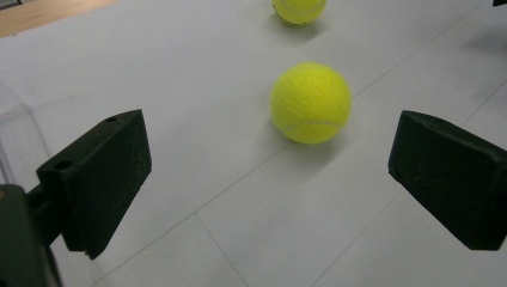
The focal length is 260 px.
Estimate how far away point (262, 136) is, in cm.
23.2
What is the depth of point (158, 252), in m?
0.177
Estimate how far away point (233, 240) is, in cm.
18.5
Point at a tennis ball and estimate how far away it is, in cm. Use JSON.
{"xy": [310, 92], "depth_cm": 18.7}
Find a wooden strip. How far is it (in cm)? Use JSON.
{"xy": [23, 17], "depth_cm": 34.4}
